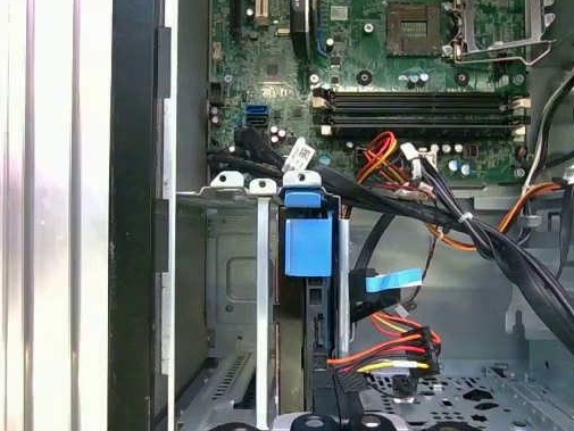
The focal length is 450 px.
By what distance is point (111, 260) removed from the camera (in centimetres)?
19.4

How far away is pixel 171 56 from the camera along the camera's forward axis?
20.1 cm

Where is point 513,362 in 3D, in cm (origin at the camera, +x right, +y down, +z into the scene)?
(17.9, 11.6, 34.8)

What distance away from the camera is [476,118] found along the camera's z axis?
332 mm

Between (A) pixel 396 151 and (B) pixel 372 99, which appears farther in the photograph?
(B) pixel 372 99

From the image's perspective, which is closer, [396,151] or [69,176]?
[396,151]

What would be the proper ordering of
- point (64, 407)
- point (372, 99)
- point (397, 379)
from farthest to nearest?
point (64, 407), point (372, 99), point (397, 379)

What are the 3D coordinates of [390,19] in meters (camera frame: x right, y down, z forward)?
(0.080, -0.152, 0.346)

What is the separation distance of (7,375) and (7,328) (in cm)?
3.9

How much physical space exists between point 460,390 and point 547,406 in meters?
0.056

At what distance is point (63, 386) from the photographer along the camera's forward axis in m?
0.375

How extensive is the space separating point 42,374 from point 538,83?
465 mm

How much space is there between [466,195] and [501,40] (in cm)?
12.2

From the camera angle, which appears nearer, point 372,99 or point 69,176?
point 372,99

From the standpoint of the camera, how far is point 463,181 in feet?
1.127

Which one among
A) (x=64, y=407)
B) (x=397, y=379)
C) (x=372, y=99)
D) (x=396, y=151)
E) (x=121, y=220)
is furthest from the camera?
(x=64, y=407)

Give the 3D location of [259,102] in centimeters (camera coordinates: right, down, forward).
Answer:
(-2.1, -8.7, 35.0)

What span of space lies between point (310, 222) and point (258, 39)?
0.672 ft

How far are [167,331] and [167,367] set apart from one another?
0.051ft

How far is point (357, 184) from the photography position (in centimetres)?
27.2

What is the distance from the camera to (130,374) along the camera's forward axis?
192 millimetres

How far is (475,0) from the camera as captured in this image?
0.338 m

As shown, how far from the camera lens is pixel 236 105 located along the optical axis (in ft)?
1.152
